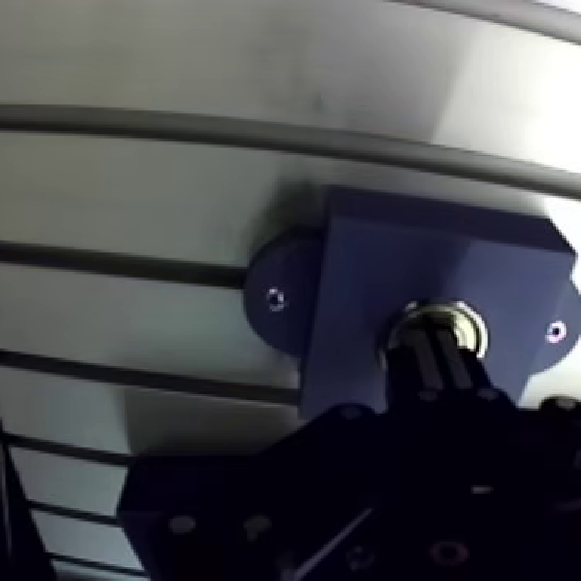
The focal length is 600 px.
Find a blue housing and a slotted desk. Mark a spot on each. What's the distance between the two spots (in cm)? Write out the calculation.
Blue housing: at (370, 294), depth ≈ 17.1 cm
Slotted desk: at (136, 169), depth ≈ 17.5 cm
Difference in the image plane ≈ 8.1 cm
Depth difference = 17.5 - 17.1 = 0.4 cm
Total distance = √(difference in the image plane² + depth difference²) = √(8.1² + 0.4²) = 8.1 cm
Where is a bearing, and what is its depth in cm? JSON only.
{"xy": [444, 328], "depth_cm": 17.3}
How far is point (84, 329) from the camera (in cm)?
20.8
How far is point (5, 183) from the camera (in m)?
0.176
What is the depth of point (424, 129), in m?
0.170
